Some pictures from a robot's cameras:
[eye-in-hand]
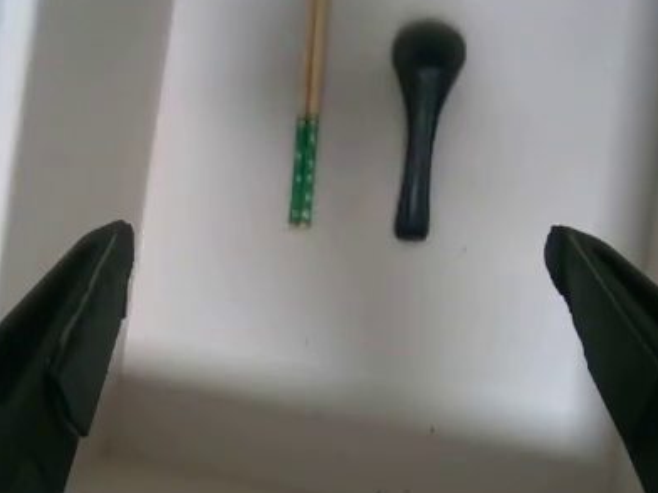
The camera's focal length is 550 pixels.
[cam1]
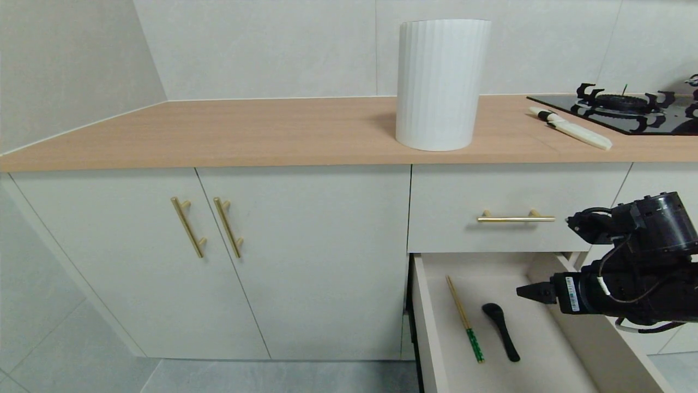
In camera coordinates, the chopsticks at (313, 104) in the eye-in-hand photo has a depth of 37.4 cm.
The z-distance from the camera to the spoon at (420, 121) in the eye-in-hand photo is 35.7 cm.
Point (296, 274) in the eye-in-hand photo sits 37.8 cm from the camera.
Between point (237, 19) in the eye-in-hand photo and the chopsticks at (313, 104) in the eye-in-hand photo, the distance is 8.3 cm.
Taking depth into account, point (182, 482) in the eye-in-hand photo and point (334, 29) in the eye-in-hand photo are 32.7 cm apart.
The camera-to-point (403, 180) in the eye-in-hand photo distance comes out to 36.4 cm.
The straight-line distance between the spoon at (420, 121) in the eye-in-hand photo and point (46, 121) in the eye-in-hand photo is 21.9 cm.
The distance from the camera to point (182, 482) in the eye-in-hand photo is 36.4 cm.
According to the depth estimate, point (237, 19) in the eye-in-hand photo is 38.4 cm from the camera.
